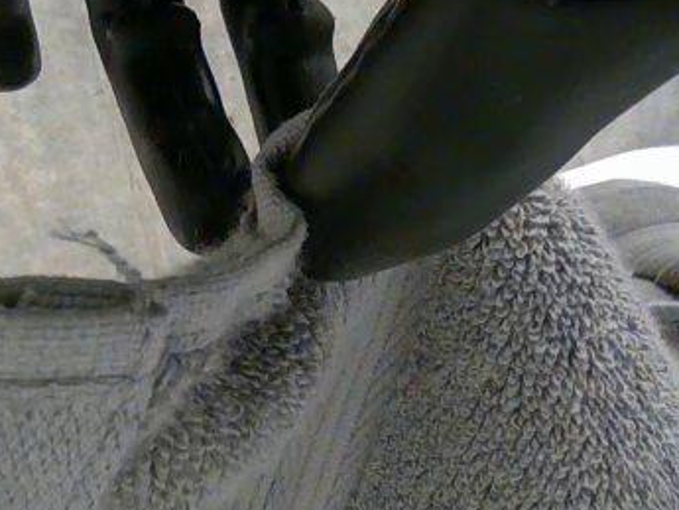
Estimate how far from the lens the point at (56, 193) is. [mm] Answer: It's 666 mm away.
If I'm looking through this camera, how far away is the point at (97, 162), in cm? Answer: 68.3 cm from the camera.
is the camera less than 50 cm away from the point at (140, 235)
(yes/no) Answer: no
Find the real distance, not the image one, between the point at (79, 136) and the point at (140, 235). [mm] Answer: About 105 mm, straight-line.
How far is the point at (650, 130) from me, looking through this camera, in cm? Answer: Depth: 106.6 cm.
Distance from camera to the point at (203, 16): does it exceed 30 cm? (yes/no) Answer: yes
